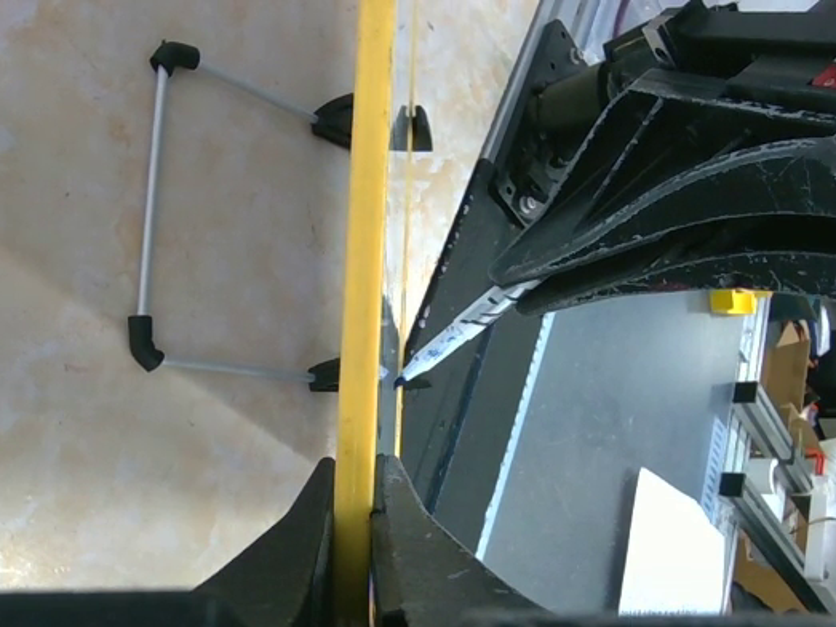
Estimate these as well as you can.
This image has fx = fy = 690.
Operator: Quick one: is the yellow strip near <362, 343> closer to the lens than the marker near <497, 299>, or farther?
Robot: closer
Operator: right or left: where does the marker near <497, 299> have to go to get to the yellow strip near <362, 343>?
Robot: left
